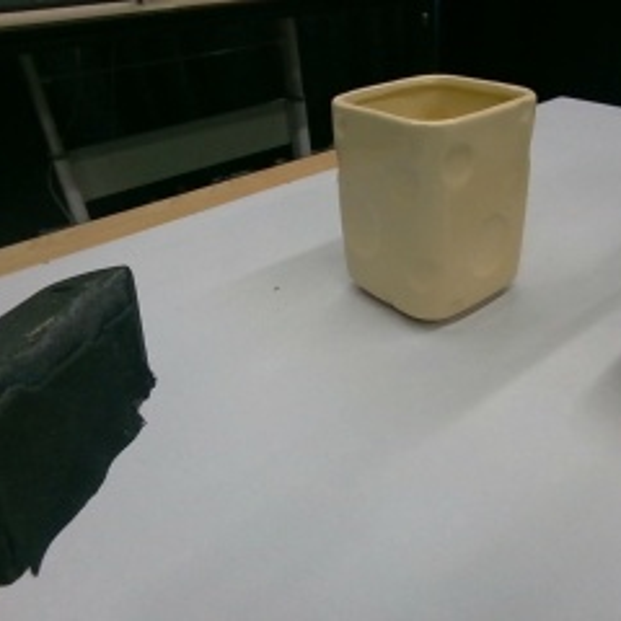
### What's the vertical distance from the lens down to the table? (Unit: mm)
177

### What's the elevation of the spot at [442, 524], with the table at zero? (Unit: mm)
0

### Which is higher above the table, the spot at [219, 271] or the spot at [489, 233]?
spot at [489, 233]

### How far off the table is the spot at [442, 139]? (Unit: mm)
103

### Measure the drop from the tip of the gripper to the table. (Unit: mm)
113

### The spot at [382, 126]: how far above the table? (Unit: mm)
104

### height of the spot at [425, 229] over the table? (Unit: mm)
60

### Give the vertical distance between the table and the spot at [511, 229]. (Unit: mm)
44

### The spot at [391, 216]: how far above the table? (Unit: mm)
61

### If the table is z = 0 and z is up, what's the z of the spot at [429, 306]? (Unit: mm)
16

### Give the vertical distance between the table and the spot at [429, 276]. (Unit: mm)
34

